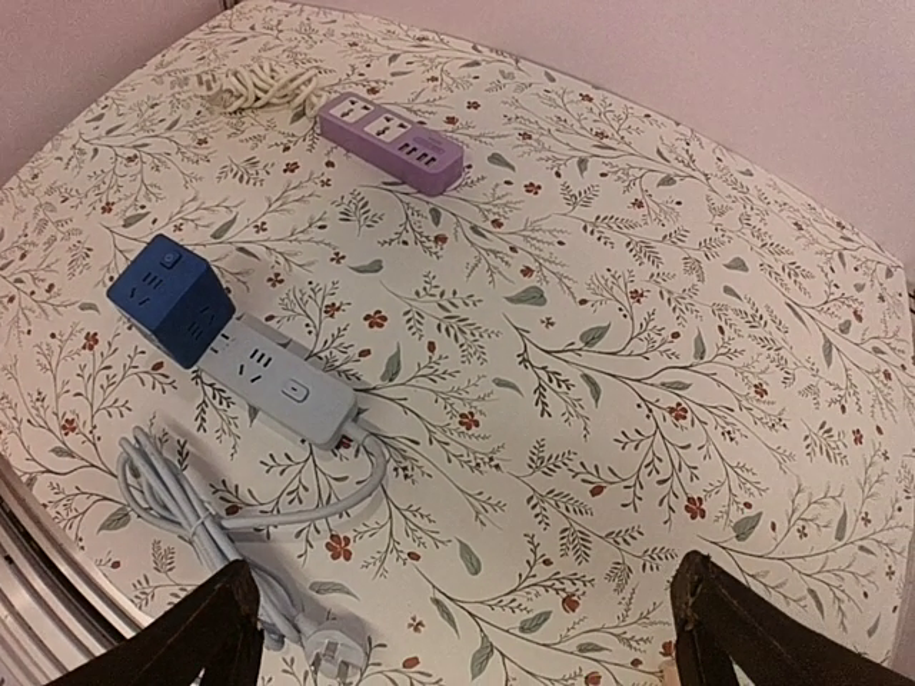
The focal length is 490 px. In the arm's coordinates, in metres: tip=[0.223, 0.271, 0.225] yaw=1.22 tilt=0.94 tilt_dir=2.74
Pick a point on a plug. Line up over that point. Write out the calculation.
Plug: pixel (335, 656)
Spot straight below the gripper: (443, 589)
Error right in the image ~ -0.064 m
Error up in the image ~ -0.044 m
Image right, in the arm's axes = (cos(yaw), sin(yaw)) = (cos(1.22), sin(1.22)) = (0.344, 0.939)
Image up, in the arm's axes = (-sin(yaw), cos(yaw)) = (-0.939, 0.344)
Move = error right * image right + error up * image up = -0.064 * (0.344, 0.939) + (-0.044) * (-0.939, 0.344) = (0.019, -0.075) m
New position = tip + move = (0.223, 0.271) + (0.019, -0.075) = (0.242, 0.196) m
Length of the move = sqrt(0.019**2 + (-0.075)**2) = 0.077 m
Already lined up (within 0.02 m)? 0.077 >= 0.02, so no
